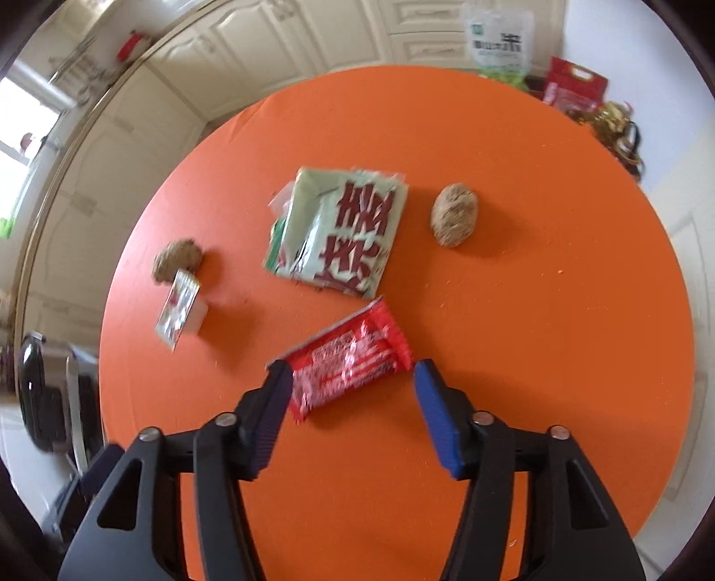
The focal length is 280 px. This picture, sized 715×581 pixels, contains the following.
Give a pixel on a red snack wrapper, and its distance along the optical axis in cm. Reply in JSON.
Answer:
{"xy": [349, 358], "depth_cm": 13.4}

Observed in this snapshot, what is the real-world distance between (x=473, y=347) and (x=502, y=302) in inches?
1.08

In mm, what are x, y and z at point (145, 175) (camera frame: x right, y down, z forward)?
(-1309, -763, 1257)

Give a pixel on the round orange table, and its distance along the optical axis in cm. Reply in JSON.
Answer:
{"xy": [536, 335], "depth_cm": 11.6}

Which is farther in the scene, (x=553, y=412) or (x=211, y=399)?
(x=211, y=399)

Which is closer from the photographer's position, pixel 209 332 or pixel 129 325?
pixel 209 332

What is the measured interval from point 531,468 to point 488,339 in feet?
0.229

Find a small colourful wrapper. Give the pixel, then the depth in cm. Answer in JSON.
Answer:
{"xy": [179, 309], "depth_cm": 16.1}

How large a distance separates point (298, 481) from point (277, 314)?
10.2 cm

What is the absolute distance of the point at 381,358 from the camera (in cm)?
12.9

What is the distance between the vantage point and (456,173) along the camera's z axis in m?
0.146

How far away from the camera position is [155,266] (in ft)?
0.580

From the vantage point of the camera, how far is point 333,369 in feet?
0.443

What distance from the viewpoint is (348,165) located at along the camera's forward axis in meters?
0.168

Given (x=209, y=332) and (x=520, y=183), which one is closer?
(x=520, y=183)

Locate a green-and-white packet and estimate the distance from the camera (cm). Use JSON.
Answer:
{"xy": [340, 233], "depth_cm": 14.0}

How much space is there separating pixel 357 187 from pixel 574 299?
5.28 inches

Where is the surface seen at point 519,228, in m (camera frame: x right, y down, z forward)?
(0.092, -0.037, 0.129)

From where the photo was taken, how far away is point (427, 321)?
0.134 meters

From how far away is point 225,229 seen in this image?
0.188 meters

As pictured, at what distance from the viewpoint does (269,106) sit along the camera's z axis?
0.692ft
